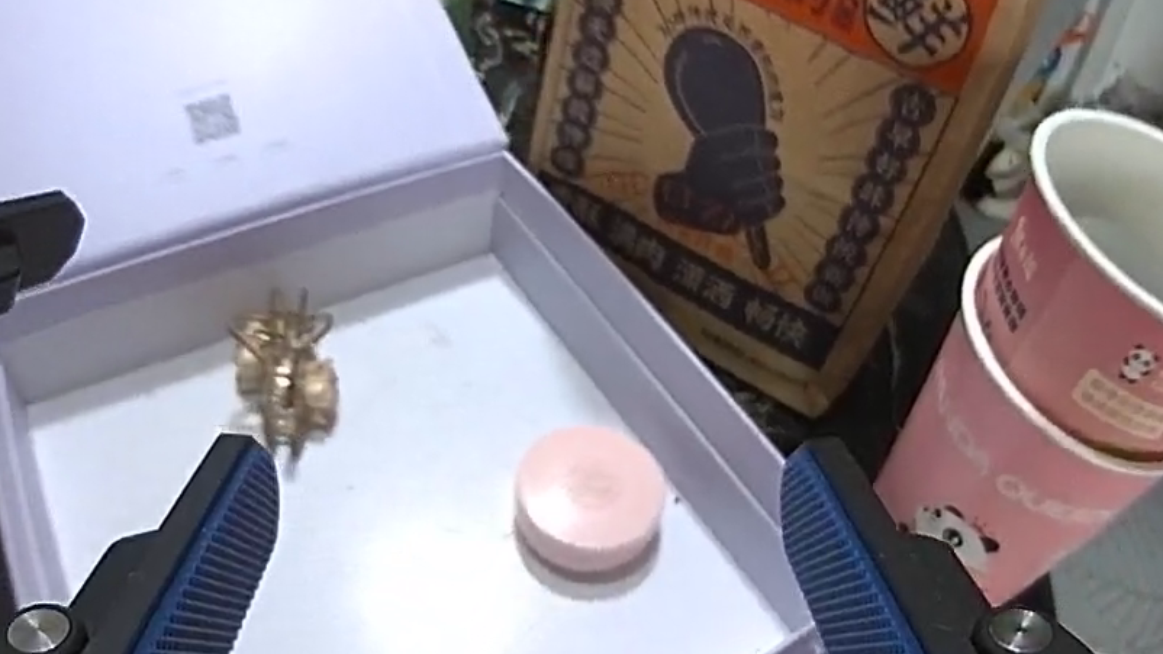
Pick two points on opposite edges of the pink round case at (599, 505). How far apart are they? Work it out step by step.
Physical size: about 5.0 cm
Edge pixels: (515, 505), (667, 505)
Size in pixels = 667 - 515 = 152 px
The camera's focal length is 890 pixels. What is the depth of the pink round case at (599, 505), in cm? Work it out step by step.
Depth = focal length * physical size / size in pixels = 890 * 5.0 / 152 = 29.3 cm
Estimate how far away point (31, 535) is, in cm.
23.7
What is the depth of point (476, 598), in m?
0.27
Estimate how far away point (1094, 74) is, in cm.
176.5
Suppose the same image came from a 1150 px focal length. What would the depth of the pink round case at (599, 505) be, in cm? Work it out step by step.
Depth = focal length * physical size / size in pixels = 1150 * 5.0 / 152 = 37.8 cm
